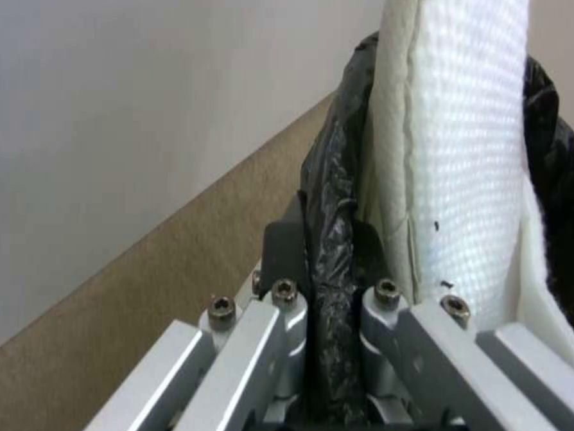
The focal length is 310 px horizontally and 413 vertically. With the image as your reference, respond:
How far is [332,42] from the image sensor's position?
1.999 ft

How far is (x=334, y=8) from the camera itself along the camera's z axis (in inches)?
21.11

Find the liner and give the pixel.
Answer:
(329,289)

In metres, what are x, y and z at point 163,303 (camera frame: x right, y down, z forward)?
(-0.168, 0.090, 0.426)

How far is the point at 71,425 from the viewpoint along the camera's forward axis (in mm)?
338

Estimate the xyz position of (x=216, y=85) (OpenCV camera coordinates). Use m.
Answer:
(-0.090, -0.125, 0.403)

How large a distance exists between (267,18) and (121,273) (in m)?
0.320

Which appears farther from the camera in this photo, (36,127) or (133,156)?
(133,156)

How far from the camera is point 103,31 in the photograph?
10.18 inches

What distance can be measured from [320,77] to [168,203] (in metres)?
0.382

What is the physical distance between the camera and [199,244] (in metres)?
0.481

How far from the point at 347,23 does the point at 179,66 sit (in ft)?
1.286

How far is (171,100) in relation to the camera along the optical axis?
35.5cm

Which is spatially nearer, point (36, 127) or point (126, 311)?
point (36, 127)

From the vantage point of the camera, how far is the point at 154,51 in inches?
11.99

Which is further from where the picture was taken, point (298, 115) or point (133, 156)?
point (298, 115)

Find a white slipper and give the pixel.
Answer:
(467,148)

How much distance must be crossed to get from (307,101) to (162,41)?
1.368 ft

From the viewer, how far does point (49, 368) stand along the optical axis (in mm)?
348
